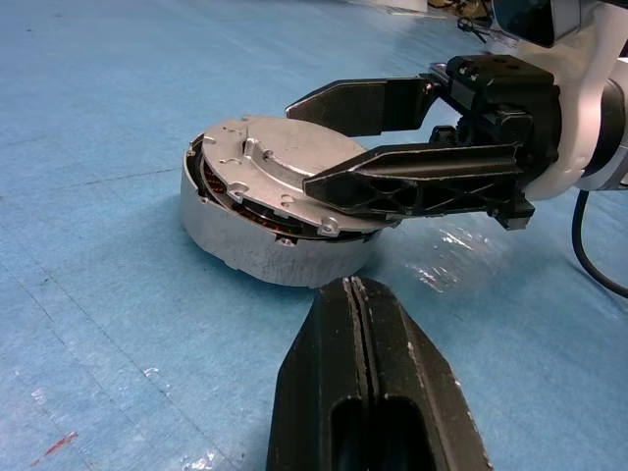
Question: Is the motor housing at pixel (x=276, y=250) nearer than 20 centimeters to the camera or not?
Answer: yep

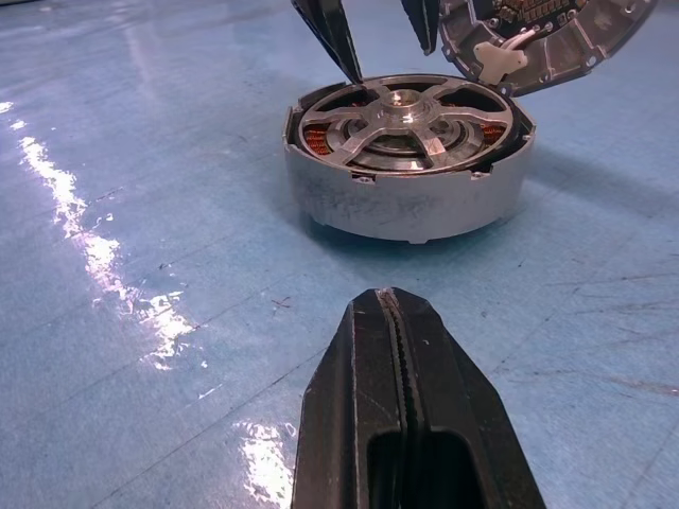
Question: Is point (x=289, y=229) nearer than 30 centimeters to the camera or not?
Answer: yep

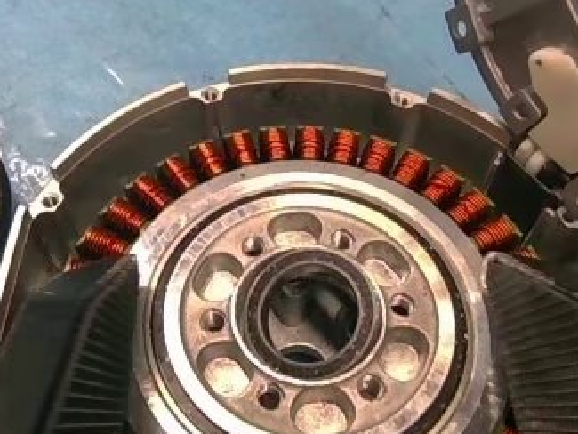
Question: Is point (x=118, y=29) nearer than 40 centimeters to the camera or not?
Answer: yep

